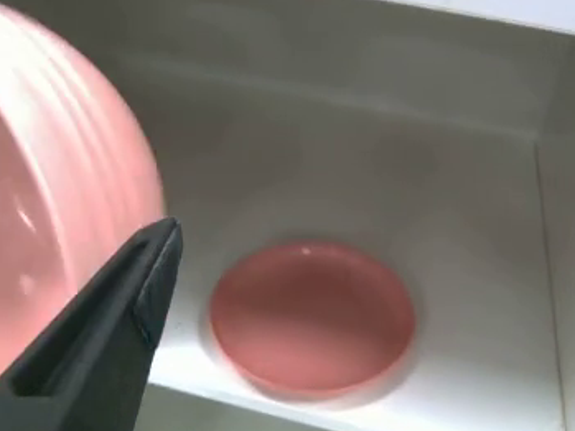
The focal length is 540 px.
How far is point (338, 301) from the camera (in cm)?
45.8
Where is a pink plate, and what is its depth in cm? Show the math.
Position in the image: (313, 318)
Edge pixels: (208, 312), (413, 331)
Size in pixels = sqrt((413 - 208)**2 + (331 - 312)**2) = 206 px
Actual size ~ 16.2 cm
Distance from the camera = focal length * actual size / size in pixels = 540 * 16.2 / 206 = 42.5 cm
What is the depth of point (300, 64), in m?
0.742
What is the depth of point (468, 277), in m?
0.507
